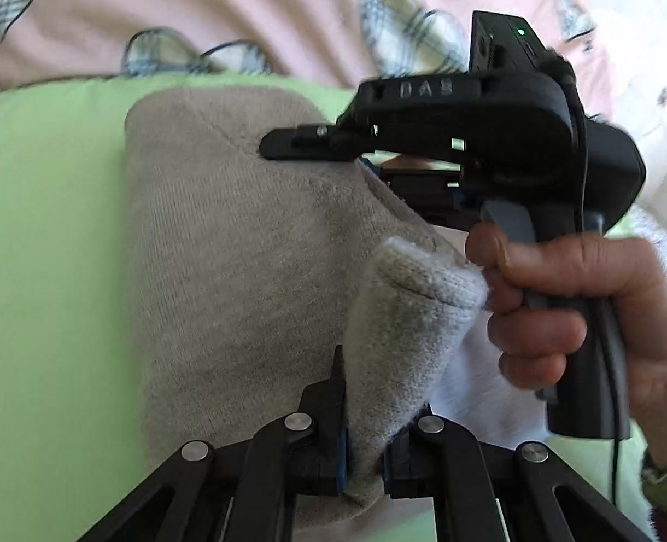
What's the depth of the sweater at column 241, row 253 in this frame?
A. 8.7 centimetres B. 14.5 centimetres
-> B.
How far does pixel column 606, row 388 lie from the point of view of this shot?
A. 2.7 centimetres B. 4.9 centimetres C. 16.2 centimetres D. 8.9 centimetres
-> D.
Say the depth of pixel column 391, row 14.
A. 35.6 centimetres B. 19.2 centimetres
-> A.
